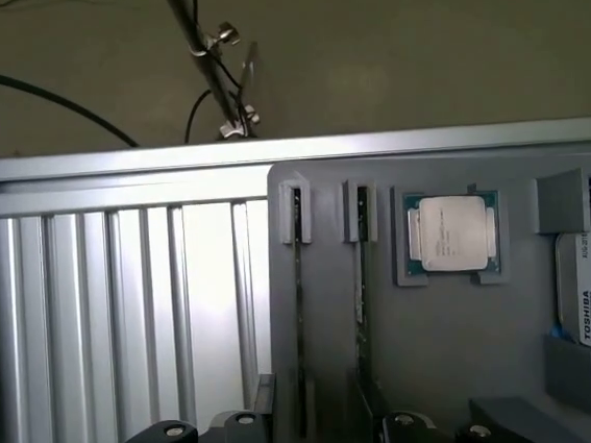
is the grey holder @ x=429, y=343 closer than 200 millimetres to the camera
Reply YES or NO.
NO
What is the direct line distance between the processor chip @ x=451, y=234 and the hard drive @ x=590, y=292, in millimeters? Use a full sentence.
Measured in 3D, the distance from the processor chip @ x=451, y=234 to the hard drive @ x=590, y=292 is 73 millimetres.
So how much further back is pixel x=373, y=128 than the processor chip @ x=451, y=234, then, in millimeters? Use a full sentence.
The depth of pixel x=373, y=128 exceeds that of the processor chip @ x=451, y=234 by 893 millimetres.
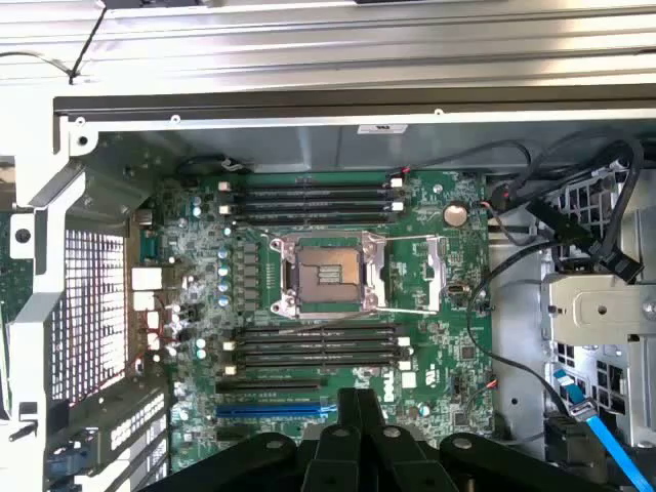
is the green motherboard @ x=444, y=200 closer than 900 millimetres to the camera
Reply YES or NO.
YES
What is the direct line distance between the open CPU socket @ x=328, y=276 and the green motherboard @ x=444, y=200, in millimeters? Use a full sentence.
Measured in 3D, the distance from the open CPU socket @ x=328, y=276 to the green motherboard @ x=444, y=200 is 124 millimetres.
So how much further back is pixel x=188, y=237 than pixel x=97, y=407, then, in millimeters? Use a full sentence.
The depth of pixel x=188, y=237 exceeds that of pixel x=97, y=407 by 83 millimetres.
